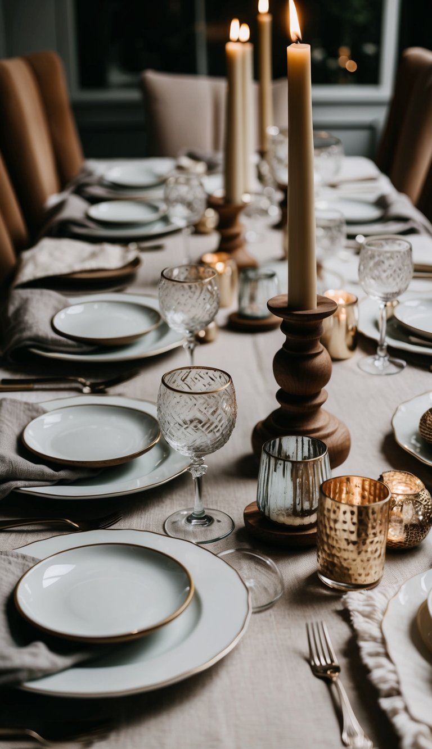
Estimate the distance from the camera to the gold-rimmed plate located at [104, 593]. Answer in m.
1.15 m

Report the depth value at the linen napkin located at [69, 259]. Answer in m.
2.08 m

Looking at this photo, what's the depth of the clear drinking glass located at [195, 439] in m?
1.24 m

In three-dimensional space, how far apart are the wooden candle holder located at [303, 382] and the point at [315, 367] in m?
0.02 m

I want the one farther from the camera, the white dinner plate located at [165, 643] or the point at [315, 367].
The point at [315, 367]

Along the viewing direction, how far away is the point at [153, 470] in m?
1.37 m

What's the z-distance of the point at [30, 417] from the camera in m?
1.48 m

